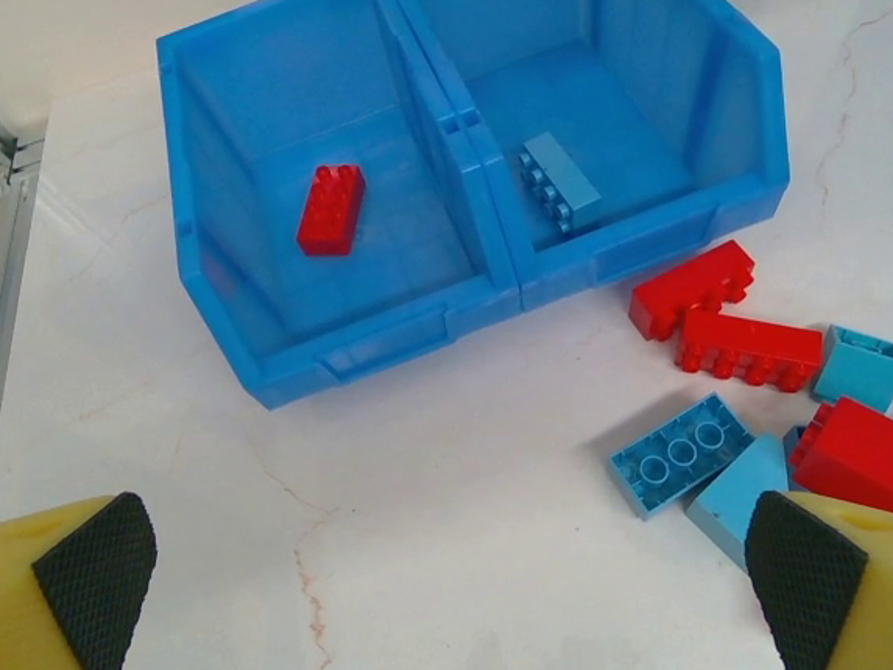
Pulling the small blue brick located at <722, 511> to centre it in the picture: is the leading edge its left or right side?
left
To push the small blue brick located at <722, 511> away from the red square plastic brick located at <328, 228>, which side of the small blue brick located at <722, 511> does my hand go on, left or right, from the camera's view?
left
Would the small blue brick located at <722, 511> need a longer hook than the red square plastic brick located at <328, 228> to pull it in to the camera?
no
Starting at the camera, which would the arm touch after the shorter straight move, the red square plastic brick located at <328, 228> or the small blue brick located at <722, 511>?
the small blue brick
